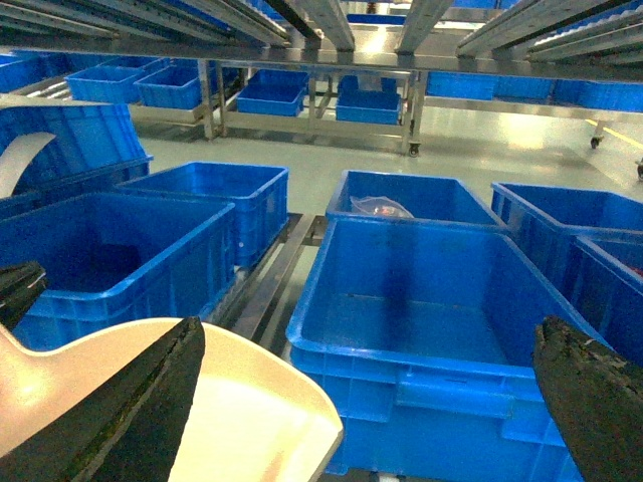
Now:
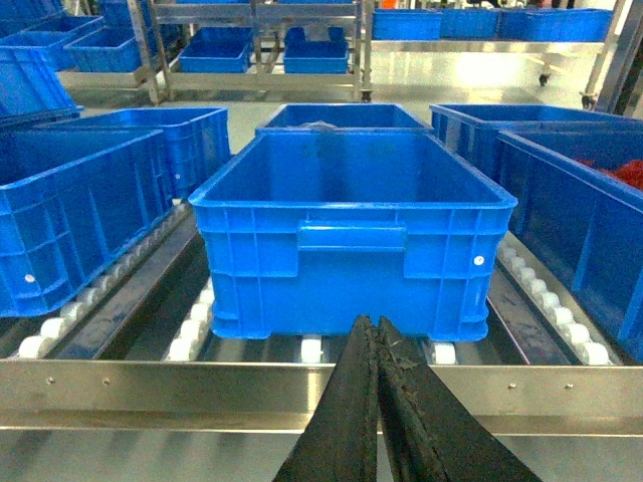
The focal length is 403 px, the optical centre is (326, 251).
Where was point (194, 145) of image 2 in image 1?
[259, 212]
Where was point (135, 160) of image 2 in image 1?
[209, 238]
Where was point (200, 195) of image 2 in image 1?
[297, 329]
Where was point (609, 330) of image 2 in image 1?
out of view
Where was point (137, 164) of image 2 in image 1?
[210, 242]
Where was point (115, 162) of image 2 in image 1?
[194, 247]
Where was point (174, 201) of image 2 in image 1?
[235, 268]
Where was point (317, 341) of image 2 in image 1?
[395, 479]
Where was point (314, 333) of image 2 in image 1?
[392, 473]
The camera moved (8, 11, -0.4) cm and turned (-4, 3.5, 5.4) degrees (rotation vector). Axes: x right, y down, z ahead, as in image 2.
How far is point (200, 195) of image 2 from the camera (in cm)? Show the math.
Match in image 1: (297, 329)
Lens distortion: small
Corrected for the turn = (297, 329) rotated by (4, -3.5, -5.4) degrees = (279, 304)
Shift in y = 304 - 195 = 109 px
Pixels from centre = 304 - 251 = 53 px
Depth = (focal length · move down - pixels from centre · move ahead) / shift = (403 · 11 - 53 · (-0.4)) / 109 = (4433 - (-21.2)) / 109 = 4454.2 / 109 = 40.9 cm
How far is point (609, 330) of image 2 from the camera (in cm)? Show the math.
Match in image 1: out of view, so can't triangulate
Depth by eye ≈ 47.0 cm
